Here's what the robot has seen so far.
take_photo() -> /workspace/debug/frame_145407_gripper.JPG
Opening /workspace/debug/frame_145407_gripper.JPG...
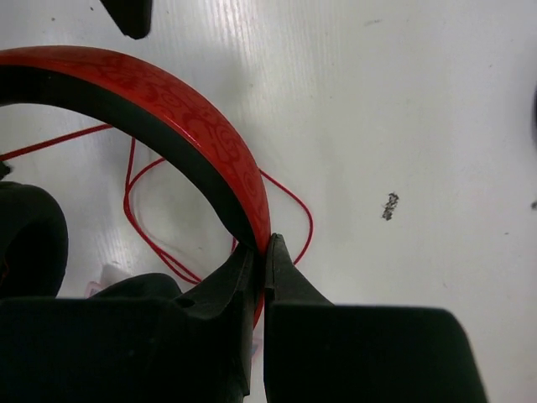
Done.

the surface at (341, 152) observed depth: 316 mm
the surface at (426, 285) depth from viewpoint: 360 mm
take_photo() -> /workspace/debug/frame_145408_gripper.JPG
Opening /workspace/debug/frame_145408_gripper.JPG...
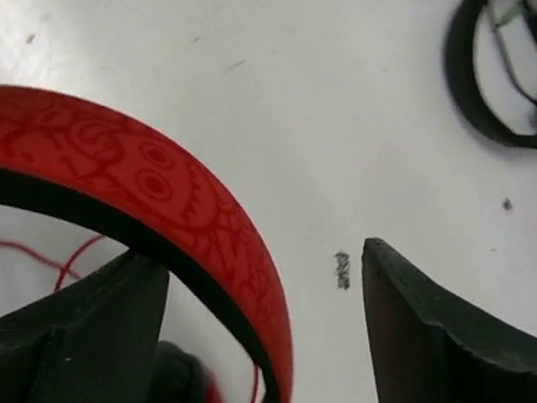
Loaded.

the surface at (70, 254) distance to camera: 362 mm
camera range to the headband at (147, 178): 131 mm
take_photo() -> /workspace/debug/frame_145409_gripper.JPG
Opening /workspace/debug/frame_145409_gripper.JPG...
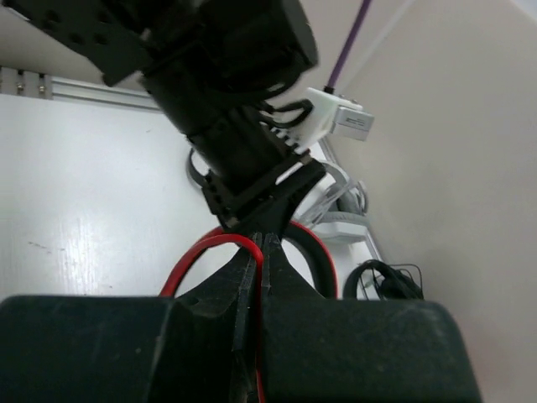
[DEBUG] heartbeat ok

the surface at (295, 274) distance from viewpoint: 96 mm
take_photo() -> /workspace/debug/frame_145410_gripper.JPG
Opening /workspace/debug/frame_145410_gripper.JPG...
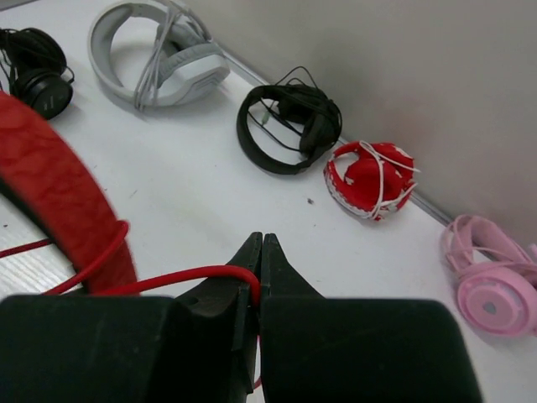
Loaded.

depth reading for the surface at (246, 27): 613 mm
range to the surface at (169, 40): 506 mm
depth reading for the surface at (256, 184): 514 mm
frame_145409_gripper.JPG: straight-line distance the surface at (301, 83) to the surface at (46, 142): 581 mm
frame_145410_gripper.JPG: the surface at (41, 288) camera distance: 351 mm
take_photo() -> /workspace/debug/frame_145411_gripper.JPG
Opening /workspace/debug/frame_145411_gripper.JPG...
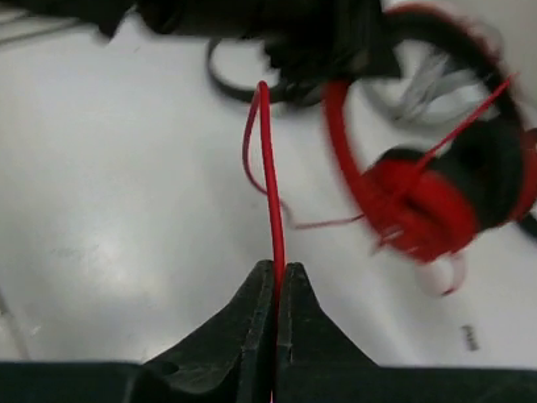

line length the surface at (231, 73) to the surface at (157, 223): 229 mm
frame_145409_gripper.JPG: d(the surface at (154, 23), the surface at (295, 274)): 178 mm
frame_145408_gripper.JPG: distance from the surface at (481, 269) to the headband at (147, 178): 394 mm
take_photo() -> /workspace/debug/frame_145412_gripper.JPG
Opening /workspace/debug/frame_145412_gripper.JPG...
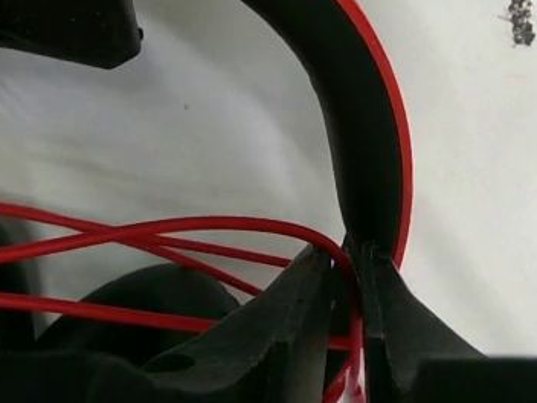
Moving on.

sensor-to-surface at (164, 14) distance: 201 mm
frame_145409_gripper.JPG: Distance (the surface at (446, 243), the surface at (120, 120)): 686 mm
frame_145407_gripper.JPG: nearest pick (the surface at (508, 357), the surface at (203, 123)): the surface at (203, 123)
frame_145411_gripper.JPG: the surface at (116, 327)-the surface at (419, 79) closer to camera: the surface at (116, 327)
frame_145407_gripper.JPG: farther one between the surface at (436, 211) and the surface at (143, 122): the surface at (436, 211)
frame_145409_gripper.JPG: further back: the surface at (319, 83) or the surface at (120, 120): the surface at (319, 83)
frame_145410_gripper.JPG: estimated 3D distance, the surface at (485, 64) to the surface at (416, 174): 223 mm
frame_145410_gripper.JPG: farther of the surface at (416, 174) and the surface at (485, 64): the surface at (416, 174)
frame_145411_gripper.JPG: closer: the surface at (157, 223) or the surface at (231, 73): the surface at (157, 223)
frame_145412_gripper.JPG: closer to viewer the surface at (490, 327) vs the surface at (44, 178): the surface at (44, 178)
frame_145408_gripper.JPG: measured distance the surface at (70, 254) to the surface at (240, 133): 144 mm
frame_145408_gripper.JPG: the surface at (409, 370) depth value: 95 mm
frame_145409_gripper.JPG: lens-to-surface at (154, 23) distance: 194 mm
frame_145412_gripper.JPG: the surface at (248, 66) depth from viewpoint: 210 mm
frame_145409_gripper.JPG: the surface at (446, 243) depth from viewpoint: 679 mm
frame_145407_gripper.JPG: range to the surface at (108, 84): 97 mm
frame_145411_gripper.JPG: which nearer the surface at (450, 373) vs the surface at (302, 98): the surface at (450, 373)
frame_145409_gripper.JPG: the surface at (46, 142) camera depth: 505 mm
